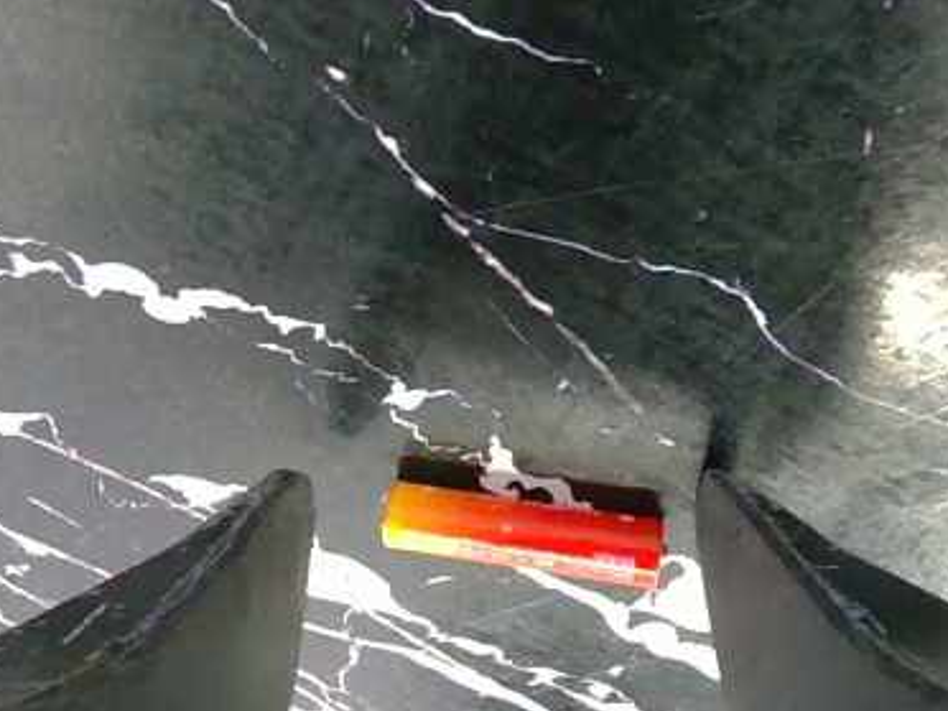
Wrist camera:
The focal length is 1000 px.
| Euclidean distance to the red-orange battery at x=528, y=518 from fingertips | 6 millimeters |
